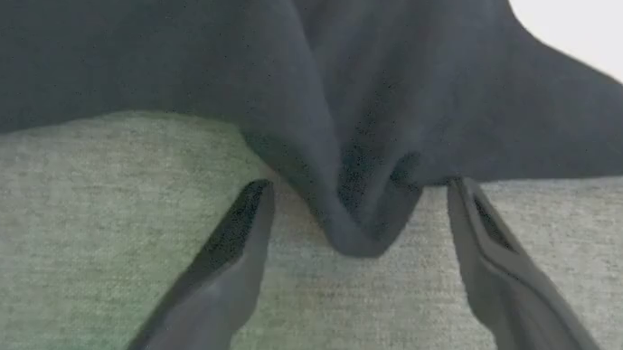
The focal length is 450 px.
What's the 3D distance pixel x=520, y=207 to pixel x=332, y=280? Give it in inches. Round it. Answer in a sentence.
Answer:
From pixel x=520, y=207 to pixel x=332, y=280 it is 2 inches.
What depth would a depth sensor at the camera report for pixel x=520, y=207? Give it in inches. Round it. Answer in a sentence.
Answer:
In camera coordinates, pixel x=520, y=207 has a depth of 5 inches.
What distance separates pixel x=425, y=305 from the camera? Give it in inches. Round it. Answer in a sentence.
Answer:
The estimated depth of pixel x=425, y=305 from the camera is 5 inches.
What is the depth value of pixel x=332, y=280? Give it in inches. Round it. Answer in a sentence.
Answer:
Pixel x=332, y=280 sits 5 inches from the camera.
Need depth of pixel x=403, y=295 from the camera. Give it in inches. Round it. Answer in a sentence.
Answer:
Seen from the camera, pixel x=403, y=295 lies at a depth of 5 inches.
